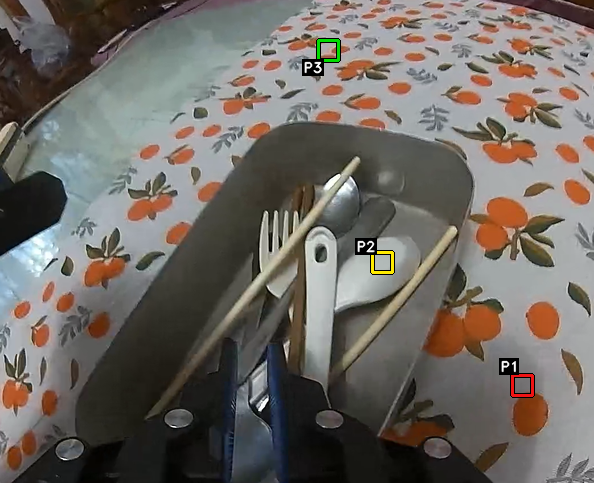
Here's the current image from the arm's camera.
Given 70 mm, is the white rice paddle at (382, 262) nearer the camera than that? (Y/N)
N

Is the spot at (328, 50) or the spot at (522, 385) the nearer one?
the spot at (522, 385)

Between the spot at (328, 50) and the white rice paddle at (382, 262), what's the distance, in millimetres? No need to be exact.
299 mm

